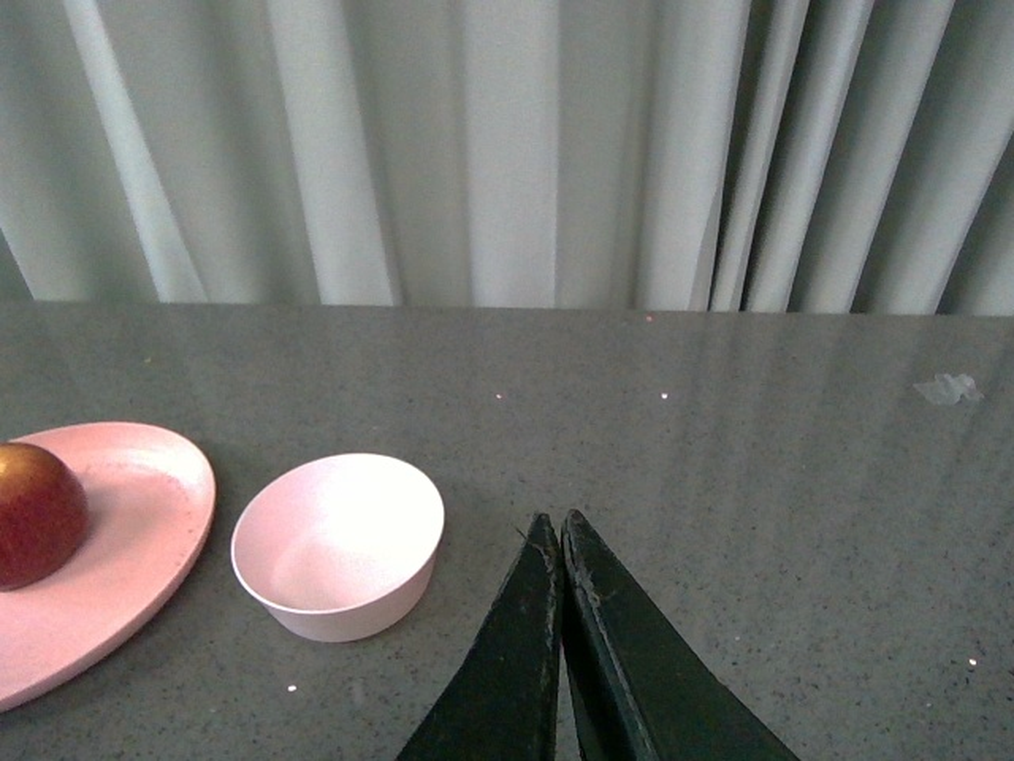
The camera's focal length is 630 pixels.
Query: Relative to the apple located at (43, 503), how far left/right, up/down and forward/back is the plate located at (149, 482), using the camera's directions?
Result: 1.8 cm right, 0.0 cm up and 8.1 cm forward
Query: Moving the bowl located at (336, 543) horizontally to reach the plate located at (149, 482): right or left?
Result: left
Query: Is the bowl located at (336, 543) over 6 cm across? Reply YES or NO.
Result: YES
